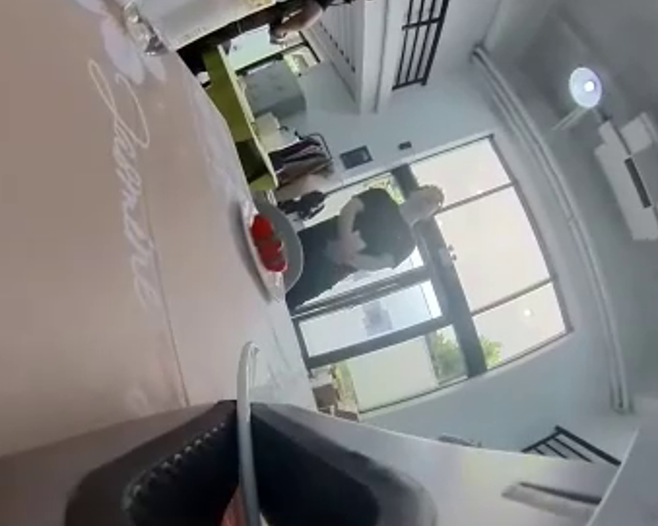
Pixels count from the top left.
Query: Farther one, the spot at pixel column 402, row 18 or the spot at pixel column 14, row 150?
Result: the spot at pixel column 402, row 18
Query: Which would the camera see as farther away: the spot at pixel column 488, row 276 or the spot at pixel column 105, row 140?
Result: the spot at pixel column 488, row 276
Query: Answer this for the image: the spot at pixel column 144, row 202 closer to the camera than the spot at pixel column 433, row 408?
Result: yes
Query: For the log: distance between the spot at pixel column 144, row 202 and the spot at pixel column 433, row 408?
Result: 4.66 m
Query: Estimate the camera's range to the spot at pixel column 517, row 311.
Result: 4.23 m
